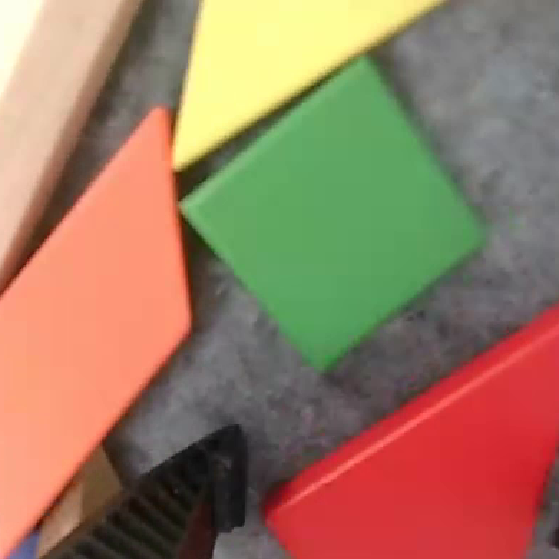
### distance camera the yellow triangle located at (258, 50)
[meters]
approx. 0.095 meters

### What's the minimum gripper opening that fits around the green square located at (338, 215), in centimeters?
approx. 3.5 centimeters

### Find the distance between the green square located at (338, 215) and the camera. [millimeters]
approx. 101 millimeters

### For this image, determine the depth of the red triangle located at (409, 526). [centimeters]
approx. 11.9 centimeters

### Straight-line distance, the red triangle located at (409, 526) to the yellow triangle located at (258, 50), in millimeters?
approx. 84 millimeters

